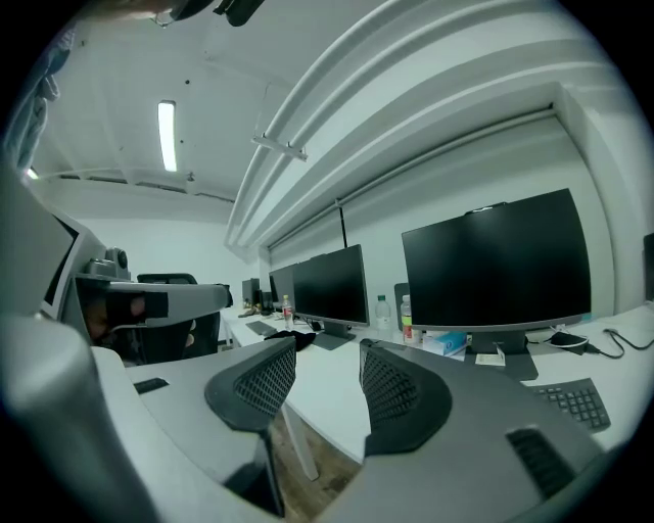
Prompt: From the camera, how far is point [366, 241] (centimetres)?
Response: 115 cm.

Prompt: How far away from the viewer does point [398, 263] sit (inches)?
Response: 38 in.

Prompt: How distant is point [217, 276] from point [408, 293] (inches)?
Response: 124 in.

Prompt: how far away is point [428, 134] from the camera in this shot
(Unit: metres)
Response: 0.62 m.

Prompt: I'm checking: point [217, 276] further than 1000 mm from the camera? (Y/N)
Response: Y.

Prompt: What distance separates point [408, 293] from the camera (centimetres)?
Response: 63 cm.

